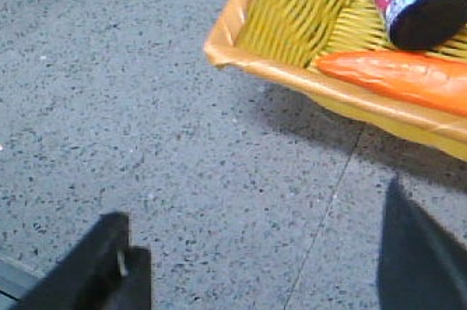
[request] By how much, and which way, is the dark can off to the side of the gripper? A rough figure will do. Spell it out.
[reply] Right by nine centimetres.
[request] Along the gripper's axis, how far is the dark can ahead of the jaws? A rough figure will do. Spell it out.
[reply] Twenty-four centimetres.
